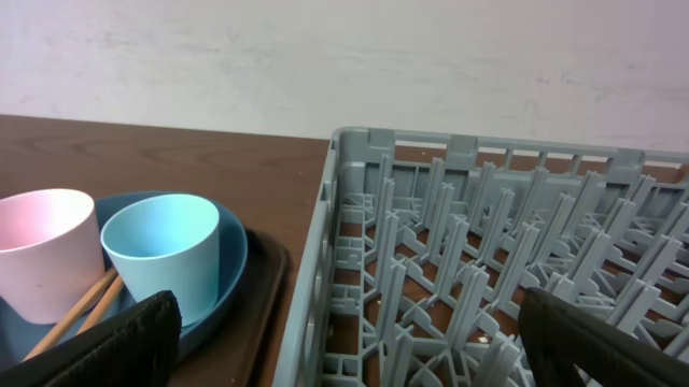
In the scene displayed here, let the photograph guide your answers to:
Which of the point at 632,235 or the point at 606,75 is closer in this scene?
the point at 632,235

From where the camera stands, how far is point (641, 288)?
0.975 ft

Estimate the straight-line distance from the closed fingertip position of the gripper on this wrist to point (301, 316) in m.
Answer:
0.09

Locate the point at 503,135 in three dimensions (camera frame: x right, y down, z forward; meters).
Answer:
(0.277, -0.096, 0.595)

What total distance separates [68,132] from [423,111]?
1.970 ft

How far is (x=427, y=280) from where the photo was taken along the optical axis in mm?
317

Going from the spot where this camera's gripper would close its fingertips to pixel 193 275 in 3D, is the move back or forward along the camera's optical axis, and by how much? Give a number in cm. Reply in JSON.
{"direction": "forward", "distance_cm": 14.6}

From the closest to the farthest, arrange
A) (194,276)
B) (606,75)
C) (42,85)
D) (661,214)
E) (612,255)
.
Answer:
(194,276) → (612,255) → (661,214) → (606,75) → (42,85)

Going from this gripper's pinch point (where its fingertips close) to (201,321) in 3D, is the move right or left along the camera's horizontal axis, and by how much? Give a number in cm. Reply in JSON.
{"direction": "left", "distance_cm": 9.0}

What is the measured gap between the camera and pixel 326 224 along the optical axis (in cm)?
26.0

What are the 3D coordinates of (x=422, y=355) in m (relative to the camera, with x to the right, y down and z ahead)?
(0.058, 0.118, 0.251)

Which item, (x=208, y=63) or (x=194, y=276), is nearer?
(x=194, y=276)

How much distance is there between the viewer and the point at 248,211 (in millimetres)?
420

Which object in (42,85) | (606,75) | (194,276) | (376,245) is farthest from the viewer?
(42,85)

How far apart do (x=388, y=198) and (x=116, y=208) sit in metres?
0.26

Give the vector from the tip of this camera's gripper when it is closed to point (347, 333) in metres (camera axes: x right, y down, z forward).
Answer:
(0.005, 0.076, 0.177)

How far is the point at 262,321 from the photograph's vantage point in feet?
0.91

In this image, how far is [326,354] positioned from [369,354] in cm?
3.2

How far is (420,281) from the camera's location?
1.050 feet

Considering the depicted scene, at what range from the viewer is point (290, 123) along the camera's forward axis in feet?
2.00

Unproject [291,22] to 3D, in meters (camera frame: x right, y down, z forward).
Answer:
(-0.076, -0.258, 0.527)

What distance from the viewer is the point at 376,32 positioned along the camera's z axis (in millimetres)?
526

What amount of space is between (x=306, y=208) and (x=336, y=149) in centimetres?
10.8

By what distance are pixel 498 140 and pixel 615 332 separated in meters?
0.36

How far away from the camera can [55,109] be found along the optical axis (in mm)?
627

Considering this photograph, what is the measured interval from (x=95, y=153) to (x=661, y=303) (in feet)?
2.32
